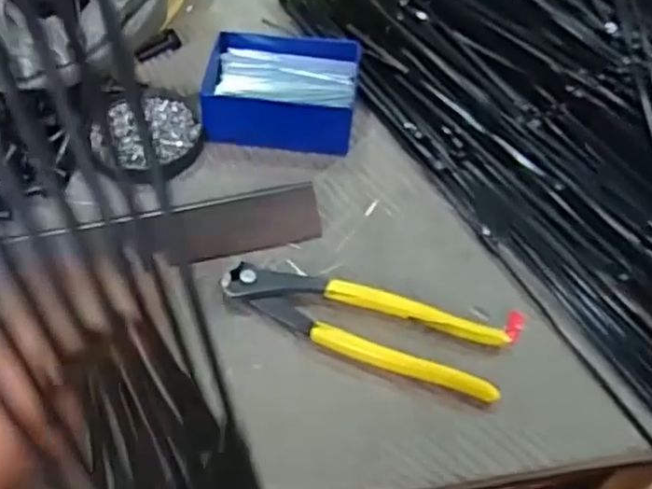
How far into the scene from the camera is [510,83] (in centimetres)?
51.2

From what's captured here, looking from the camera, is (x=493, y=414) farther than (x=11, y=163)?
No

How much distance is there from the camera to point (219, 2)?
621 millimetres

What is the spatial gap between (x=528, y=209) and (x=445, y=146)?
75mm

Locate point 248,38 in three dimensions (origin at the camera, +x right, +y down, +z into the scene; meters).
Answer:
(-0.060, -0.159, 0.510)

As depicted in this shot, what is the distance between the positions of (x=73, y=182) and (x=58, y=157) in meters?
0.022

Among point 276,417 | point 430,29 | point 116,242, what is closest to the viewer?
point 276,417

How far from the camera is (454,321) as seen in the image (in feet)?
1.326

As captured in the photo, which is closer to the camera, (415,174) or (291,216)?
(291,216)

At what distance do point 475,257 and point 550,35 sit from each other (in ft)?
0.633

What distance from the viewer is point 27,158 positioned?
0.451 meters

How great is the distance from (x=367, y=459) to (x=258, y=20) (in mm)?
404

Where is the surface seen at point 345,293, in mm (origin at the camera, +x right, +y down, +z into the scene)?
(10, 29, 412)

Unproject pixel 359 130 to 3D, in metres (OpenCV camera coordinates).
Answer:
(0.024, -0.087, 0.516)

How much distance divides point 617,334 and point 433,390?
116 mm

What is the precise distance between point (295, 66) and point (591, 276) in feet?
0.819

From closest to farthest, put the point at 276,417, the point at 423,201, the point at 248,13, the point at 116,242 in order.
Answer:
the point at 276,417 → the point at 116,242 → the point at 423,201 → the point at 248,13

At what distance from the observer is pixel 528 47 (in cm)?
52.3

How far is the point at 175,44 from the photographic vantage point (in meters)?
0.565

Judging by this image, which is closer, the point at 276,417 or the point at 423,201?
the point at 276,417

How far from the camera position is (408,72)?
0.527 meters

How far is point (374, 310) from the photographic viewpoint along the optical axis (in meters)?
0.412

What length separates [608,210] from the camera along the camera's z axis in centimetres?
44.5
